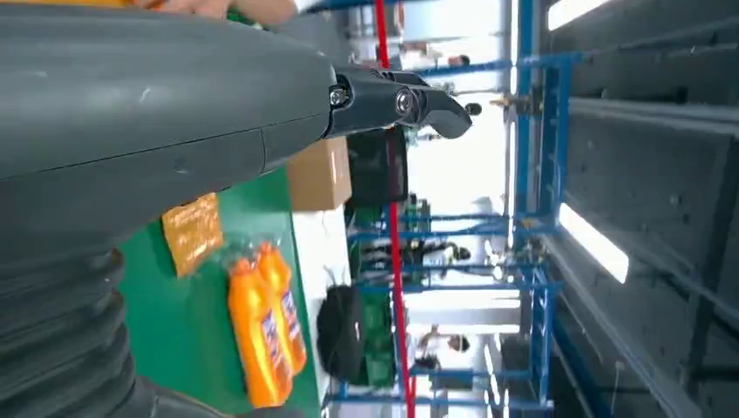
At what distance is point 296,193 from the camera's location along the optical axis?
860 mm

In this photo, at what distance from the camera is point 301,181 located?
855 mm
